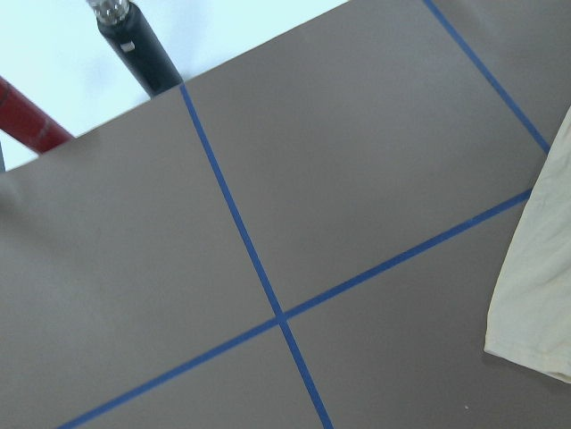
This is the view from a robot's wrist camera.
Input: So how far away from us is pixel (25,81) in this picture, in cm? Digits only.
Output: 87.1
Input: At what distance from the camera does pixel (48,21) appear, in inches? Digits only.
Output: 36.2
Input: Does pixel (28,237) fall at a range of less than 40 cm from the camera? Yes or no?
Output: no
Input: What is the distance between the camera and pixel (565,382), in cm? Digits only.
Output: 44.4
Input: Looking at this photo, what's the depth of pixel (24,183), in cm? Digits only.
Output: 65.3
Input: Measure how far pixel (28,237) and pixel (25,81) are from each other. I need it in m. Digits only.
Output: 0.436
